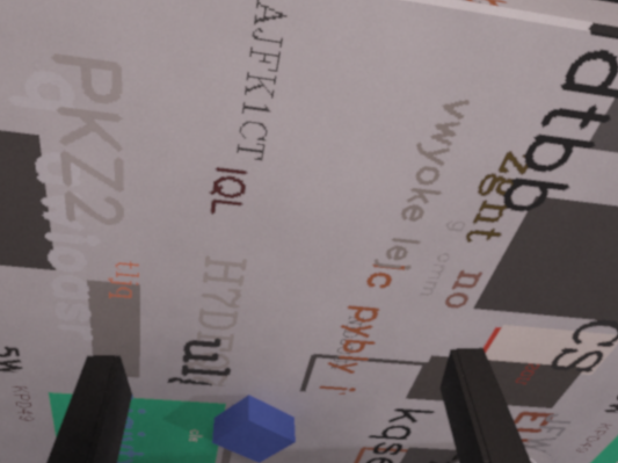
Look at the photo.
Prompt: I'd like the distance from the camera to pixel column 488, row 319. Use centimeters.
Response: The picture puts pixel column 488, row 319 at a depth of 25.2 cm.

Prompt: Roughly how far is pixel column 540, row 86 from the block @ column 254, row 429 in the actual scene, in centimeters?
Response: Pixel column 540, row 86 and the block @ column 254, row 429 sit about 19.5 cm from each other.

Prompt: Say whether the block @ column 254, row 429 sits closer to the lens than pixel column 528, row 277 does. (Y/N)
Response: N.

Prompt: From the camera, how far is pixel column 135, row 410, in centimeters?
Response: From where the picture was taken, pixel column 135, row 410 is about 28.1 cm away.

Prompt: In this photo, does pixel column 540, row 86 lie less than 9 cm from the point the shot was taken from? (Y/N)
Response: N.

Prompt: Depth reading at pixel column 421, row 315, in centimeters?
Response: Pixel column 421, row 315 is at a depth of 24.7 cm.

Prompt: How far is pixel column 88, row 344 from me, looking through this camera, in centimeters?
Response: Pixel column 88, row 344 appears at a camera distance of 24.6 cm.

